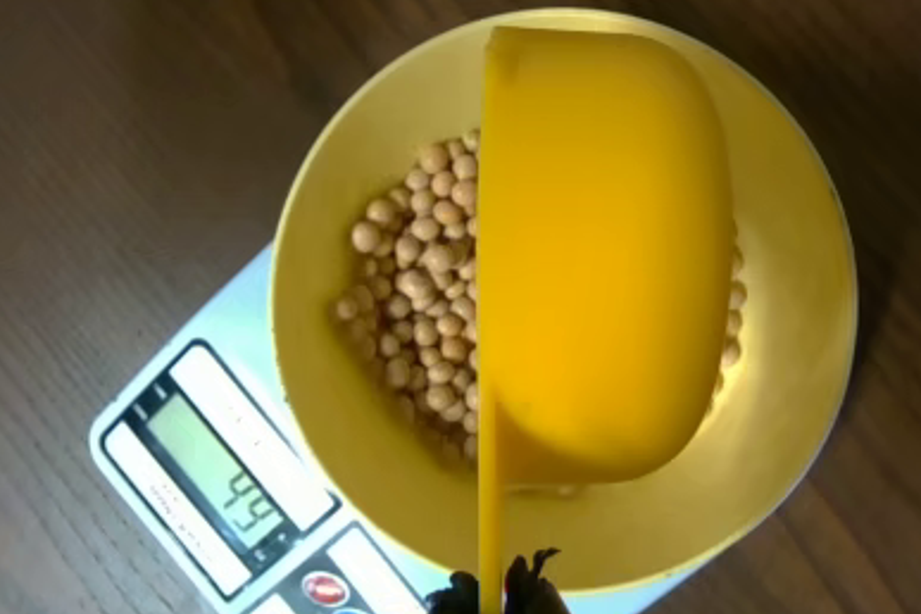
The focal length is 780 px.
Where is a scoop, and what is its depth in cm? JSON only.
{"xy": [605, 255], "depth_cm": 8.6}
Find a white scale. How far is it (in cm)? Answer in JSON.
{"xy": [293, 565], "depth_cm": 23.9}
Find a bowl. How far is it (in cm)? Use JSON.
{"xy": [636, 529], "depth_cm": 17.5}
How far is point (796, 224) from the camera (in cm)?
15.6
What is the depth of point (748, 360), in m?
0.185
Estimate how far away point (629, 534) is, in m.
0.174
